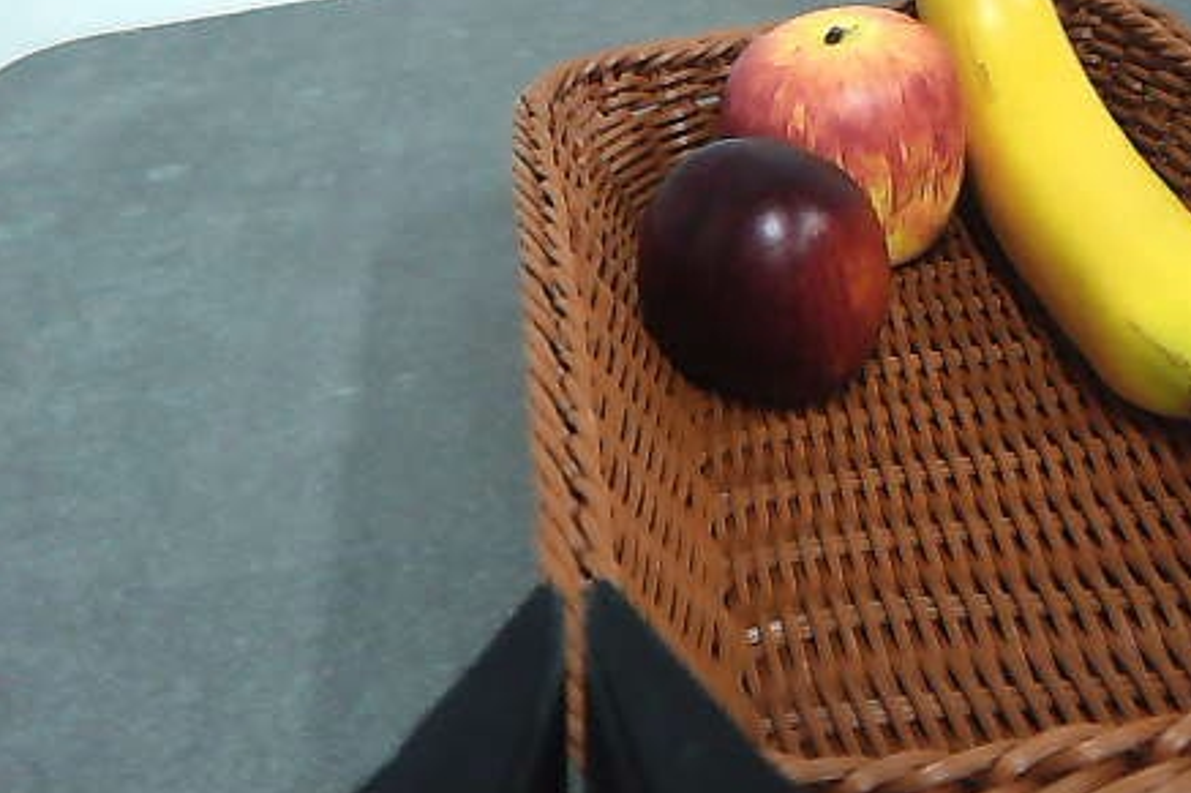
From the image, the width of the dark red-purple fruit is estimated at 6.3 centimeters.
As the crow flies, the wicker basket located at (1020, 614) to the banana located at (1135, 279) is 8.5 centimeters.
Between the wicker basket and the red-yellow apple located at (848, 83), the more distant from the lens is the red-yellow apple.
